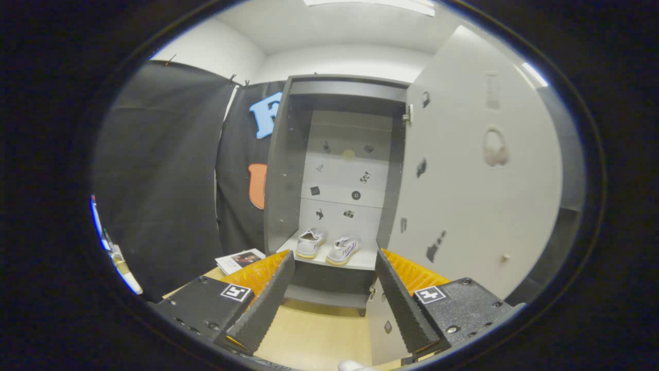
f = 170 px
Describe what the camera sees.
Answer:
A two-fingered gripper faces a tall grey cabinet with a pale back panel dotted with dark stickers, and a pair of light-coloured shoes sits on its shelf. Black cloth hangs to the left, with a blue letter and an orange shape on it. The room has white walls and a ceiling light.
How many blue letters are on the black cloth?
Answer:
There is one blue letter on the black cloth.
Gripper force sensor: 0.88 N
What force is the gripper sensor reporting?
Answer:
The gripper force sensor reports 0.88 N.
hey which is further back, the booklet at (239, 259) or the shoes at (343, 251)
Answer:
The booklet.
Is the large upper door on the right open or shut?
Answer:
Open
